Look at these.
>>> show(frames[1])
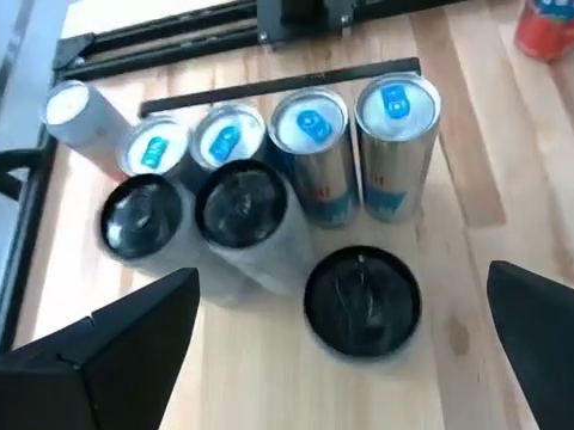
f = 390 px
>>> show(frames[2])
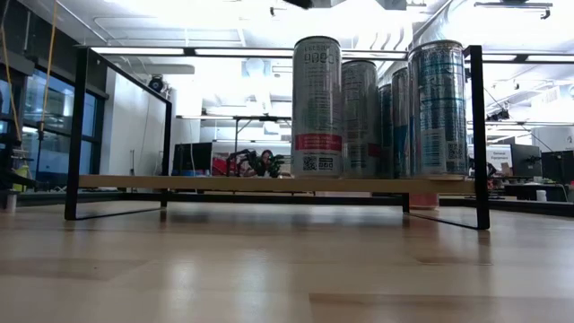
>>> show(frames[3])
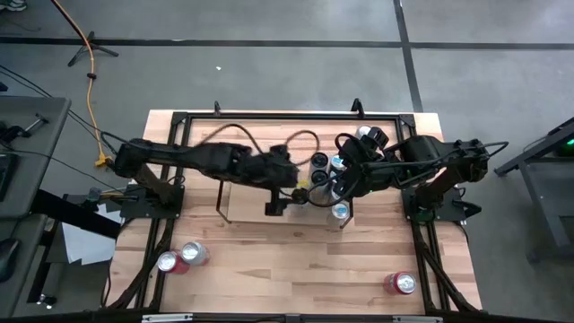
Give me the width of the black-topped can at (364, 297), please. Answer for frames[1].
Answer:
5.3 centimeters
